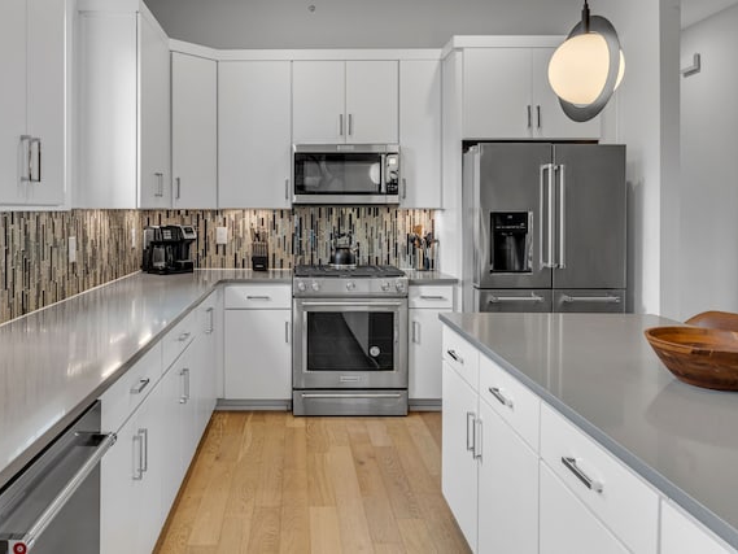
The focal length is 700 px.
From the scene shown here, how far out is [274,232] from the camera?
505 cm

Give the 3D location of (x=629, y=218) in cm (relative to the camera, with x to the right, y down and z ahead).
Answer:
(160, -36, 433)

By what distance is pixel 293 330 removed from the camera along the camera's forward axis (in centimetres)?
445

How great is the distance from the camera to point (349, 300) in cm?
440

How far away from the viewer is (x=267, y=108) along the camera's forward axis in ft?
15.5

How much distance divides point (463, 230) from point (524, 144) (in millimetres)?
680

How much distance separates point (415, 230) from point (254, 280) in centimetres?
127

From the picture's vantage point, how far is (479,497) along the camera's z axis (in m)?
2.31

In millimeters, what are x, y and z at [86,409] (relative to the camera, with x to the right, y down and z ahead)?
(-652, 305, 1608)

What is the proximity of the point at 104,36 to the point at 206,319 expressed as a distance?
5.10ft

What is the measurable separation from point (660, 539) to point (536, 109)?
3.72 metres

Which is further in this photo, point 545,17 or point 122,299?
point 545,17

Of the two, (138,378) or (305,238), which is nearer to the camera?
(138,378)

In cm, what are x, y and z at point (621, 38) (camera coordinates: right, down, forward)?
(160, -151, 446)

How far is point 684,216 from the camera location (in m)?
5.76

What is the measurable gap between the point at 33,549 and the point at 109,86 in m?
2.83

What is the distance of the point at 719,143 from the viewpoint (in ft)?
17.6

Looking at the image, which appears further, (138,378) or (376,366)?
(376,366)

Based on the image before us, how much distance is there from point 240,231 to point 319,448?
187cm

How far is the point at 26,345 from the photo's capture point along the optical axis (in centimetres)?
215

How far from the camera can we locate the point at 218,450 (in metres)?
3.76

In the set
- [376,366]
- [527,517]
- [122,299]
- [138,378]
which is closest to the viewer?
[527,517]

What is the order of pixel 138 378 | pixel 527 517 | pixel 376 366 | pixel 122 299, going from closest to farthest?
pixel 527 517
pixel 138 378
pixel 122 299
pixel 376 366
